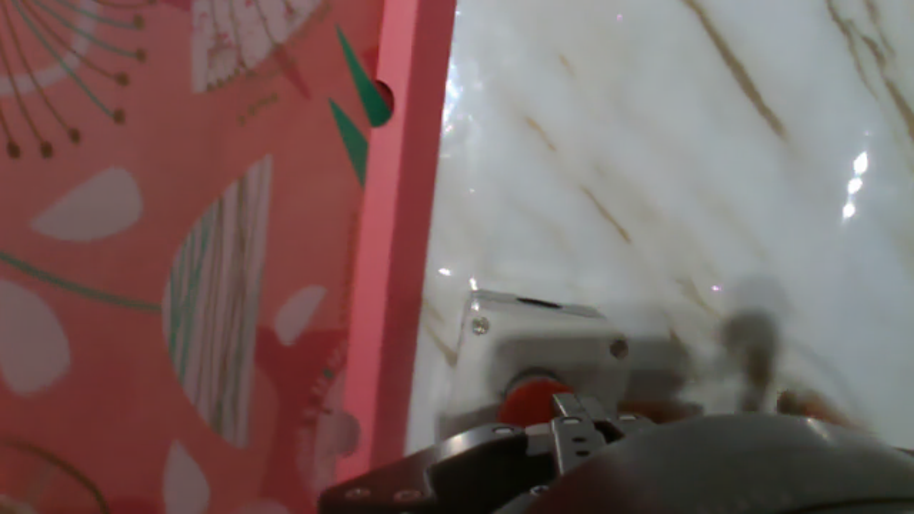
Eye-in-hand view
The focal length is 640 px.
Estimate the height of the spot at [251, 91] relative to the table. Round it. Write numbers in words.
ten centimetres
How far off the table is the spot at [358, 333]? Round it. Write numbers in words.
three centimetres
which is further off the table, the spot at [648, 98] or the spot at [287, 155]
the spot at [287, 155]
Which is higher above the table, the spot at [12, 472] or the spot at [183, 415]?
the spot at [12, 472]
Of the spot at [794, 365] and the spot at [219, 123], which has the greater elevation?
the spot at [219, 123]
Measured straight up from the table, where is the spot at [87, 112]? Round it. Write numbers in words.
fifteen centimetres
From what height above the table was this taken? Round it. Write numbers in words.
thirty-three centimetres
